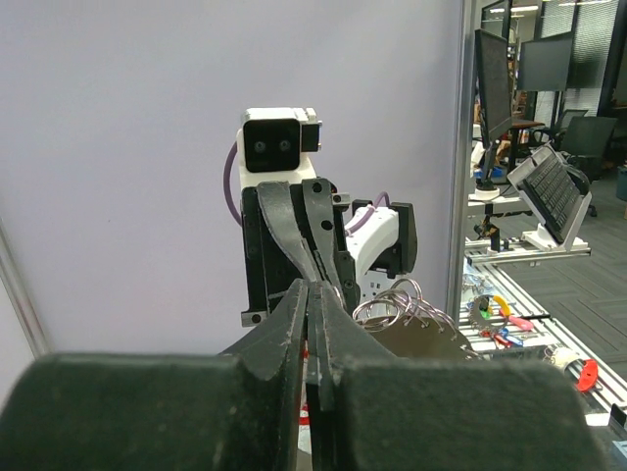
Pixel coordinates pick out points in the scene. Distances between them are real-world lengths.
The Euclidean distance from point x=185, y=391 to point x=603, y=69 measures 5.598 m.
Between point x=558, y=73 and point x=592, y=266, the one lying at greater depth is point x=558, y=73.
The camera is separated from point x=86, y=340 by 0.954 m.
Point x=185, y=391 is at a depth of 0.032 m.
